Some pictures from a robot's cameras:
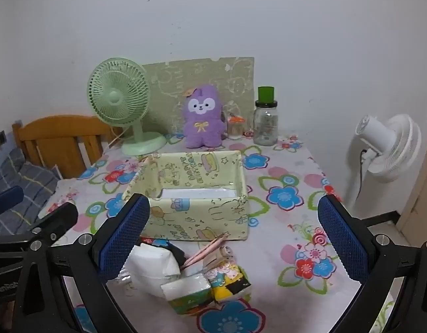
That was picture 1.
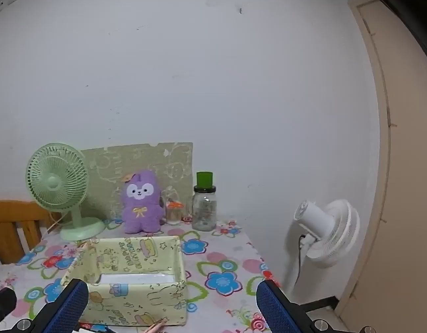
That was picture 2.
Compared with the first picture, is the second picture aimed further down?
no
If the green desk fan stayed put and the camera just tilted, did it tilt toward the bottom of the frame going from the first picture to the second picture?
no
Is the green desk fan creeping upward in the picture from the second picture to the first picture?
yes
